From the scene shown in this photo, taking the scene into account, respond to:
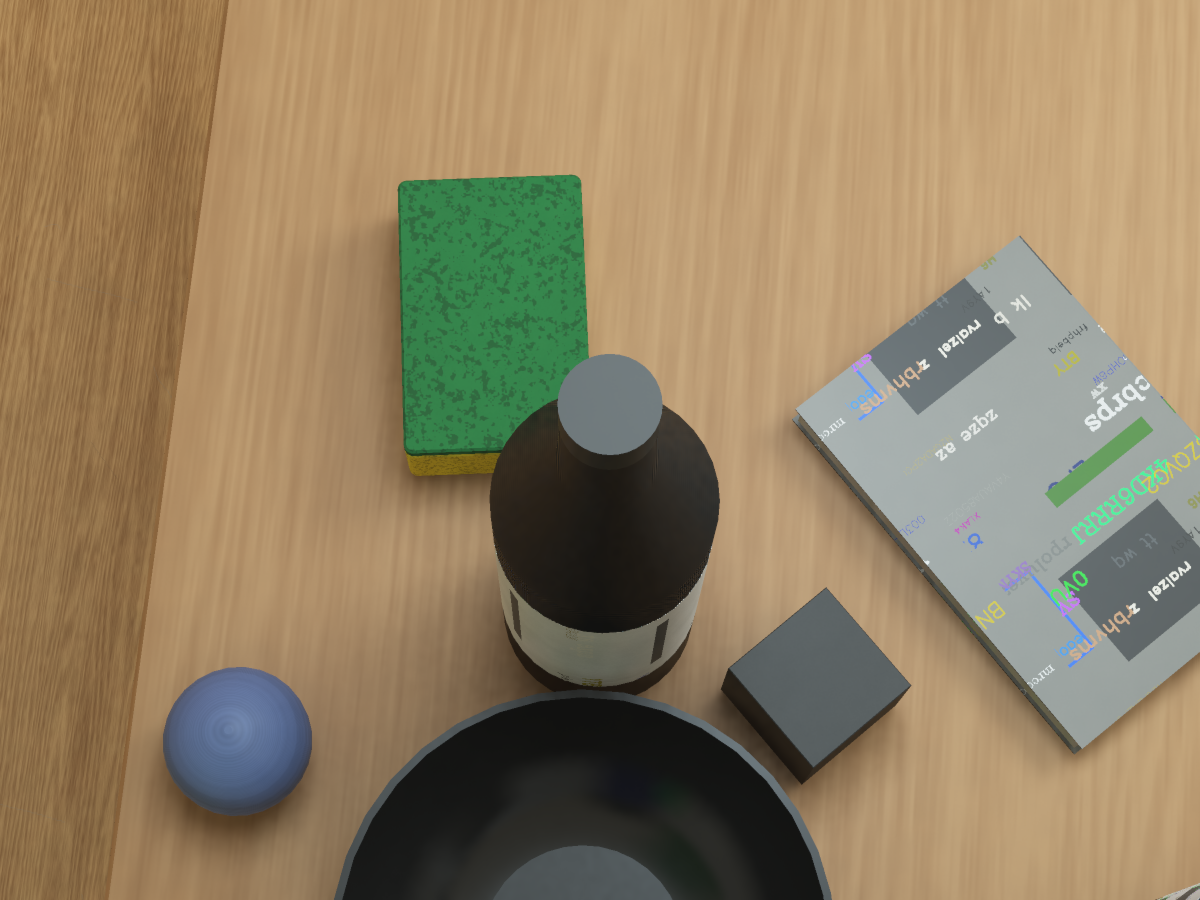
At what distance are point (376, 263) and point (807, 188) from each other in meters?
0.183

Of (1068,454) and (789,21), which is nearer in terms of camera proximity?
(1068,454)

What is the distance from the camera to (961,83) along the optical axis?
1067mm

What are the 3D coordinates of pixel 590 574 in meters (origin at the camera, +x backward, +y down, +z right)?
(-0.801, 0.040, -0.003)

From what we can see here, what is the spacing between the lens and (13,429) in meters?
1.646

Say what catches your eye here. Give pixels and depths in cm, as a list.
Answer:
- sponge (486,311): 99.8 cm
- ball (237,741): 93.5 cm

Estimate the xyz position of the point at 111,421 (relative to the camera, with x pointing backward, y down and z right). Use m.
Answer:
(-1.648, -0.019, -0.321)

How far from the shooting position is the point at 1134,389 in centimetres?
101.6

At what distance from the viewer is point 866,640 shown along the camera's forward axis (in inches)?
37.59

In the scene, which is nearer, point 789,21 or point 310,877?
point 310,877

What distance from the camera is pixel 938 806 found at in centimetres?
98.8

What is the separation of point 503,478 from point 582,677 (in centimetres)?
14.7

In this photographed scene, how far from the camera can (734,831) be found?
96.3 centimetres

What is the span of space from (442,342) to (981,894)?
0.303 metres

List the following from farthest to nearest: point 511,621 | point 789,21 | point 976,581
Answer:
point 789,21, point 976,581, point 511,621

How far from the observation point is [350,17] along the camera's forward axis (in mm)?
1071

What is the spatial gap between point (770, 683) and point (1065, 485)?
0.502 ft

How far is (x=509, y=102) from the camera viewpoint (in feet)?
3.485
